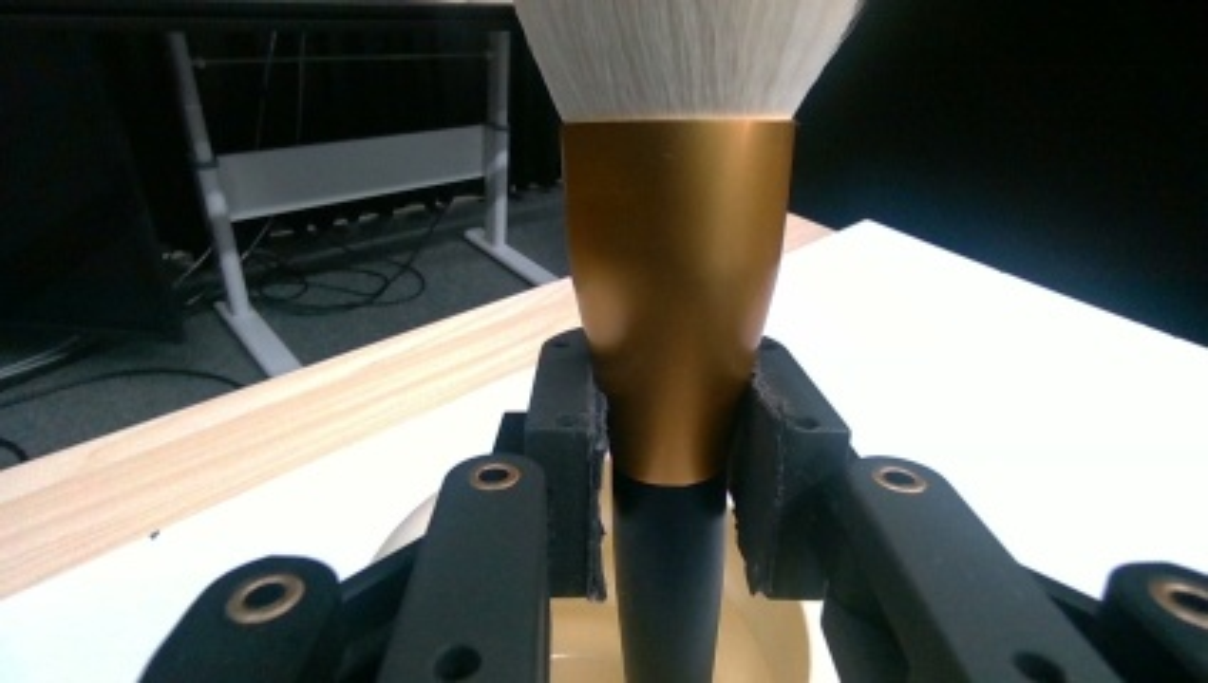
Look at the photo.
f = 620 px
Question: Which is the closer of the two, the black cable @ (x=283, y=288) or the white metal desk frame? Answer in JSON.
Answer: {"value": "white metal desk frame"}

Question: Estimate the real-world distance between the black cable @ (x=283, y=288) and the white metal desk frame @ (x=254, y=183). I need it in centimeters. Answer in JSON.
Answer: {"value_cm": 33.3}

